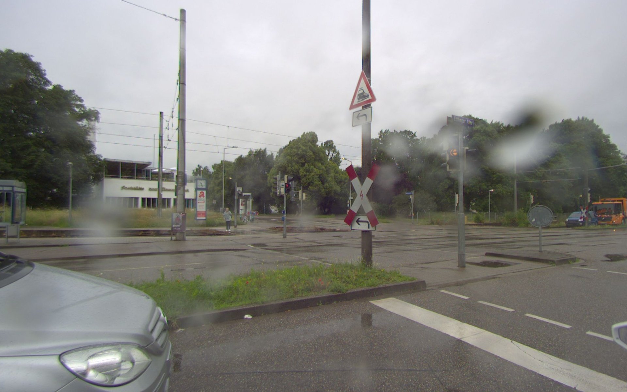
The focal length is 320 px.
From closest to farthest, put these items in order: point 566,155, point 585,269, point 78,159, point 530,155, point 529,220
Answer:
1. point 585,269
2. point 529,220
3. point 78,159
4. point 530,155
5. point 566,155

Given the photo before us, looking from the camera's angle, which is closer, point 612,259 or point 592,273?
point 592,273

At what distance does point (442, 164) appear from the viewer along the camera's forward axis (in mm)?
8352

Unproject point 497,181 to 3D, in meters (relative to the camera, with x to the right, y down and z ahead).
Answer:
(27.96, -2.50, 49.54)

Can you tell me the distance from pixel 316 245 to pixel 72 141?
44825 millimetres

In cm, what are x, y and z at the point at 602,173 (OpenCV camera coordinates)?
(6044, -492, 6783)

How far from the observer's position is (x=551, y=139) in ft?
235

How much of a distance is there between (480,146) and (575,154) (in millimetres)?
27916

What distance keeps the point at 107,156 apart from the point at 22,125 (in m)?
9.44

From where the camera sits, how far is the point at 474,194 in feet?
173

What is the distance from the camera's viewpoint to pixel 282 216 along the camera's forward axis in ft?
57.7

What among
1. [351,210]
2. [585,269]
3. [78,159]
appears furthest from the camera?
[78,159]

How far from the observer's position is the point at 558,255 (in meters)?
8.81

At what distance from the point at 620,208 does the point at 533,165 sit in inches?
748

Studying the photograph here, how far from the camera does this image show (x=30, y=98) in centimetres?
3729

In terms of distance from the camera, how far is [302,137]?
210ft

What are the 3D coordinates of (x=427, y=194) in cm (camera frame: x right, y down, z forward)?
(1827, -55, 5248)

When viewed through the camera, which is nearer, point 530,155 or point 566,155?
point 530,155

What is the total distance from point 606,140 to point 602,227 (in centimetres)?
5169

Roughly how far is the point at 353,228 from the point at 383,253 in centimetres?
82

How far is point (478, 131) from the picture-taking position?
5189 cm

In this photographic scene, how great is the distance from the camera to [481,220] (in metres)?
40.1
